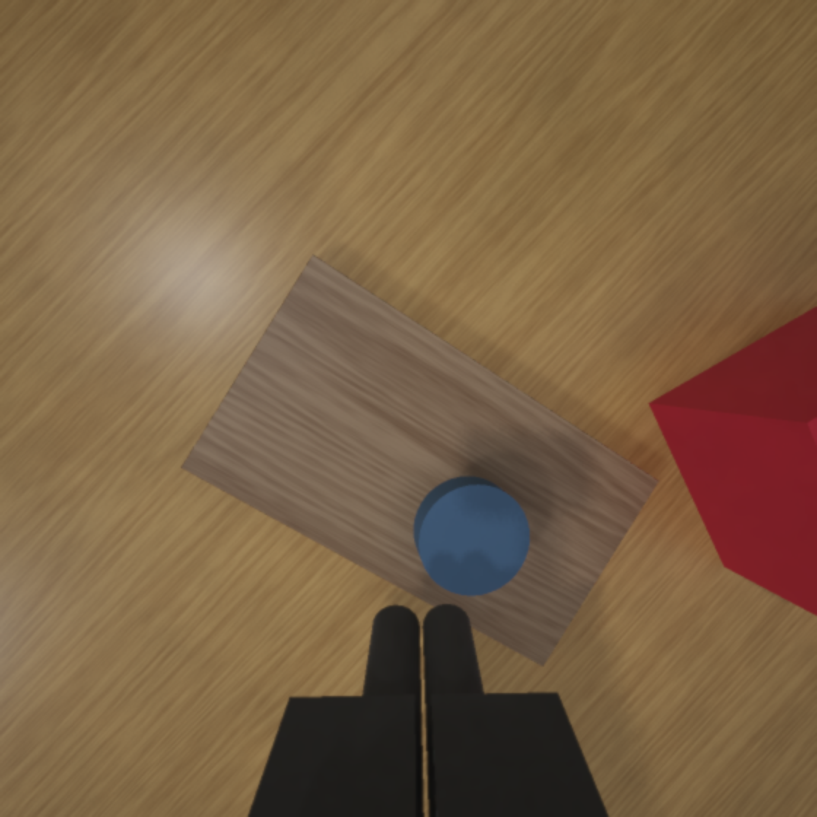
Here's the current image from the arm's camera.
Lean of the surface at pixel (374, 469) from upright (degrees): 90°
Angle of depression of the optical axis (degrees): 81°
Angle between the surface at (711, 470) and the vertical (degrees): 0°
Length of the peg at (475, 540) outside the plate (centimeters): 1.5 cm
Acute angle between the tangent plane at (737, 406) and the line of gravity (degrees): 1°
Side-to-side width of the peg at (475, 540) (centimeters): 4.6 cm
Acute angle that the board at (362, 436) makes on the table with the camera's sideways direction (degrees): 32°
